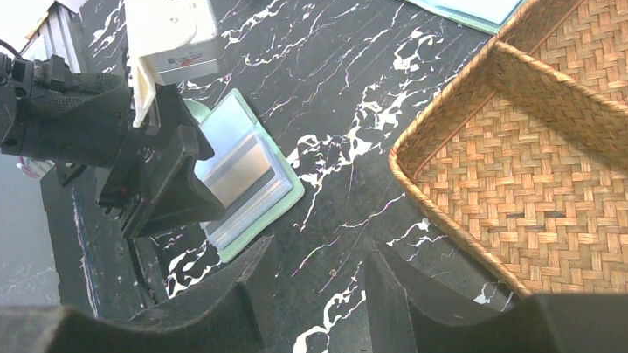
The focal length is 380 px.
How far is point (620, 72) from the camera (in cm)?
24.9
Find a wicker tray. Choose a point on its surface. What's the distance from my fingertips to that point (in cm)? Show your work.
Where the fingertips would meet: at (318, 243), depth ≈ 14.9 cm
Wicker tray: at (553, 186), depth ≈ 24.8 cm
Ahead = object depth - fingertip depth = 24.8 - 14.9 = 9.9 cm
Right of the fingertips ≈ 15.3 cm
Down from the fingertips ≈ -2.5 cm
Straight-line distance = √(ahead² + right² + down²) = √(9.9² + 15.3² + (-2.5)²) = 18.4 cm
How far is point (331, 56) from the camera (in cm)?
37.0
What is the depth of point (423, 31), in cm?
33.0
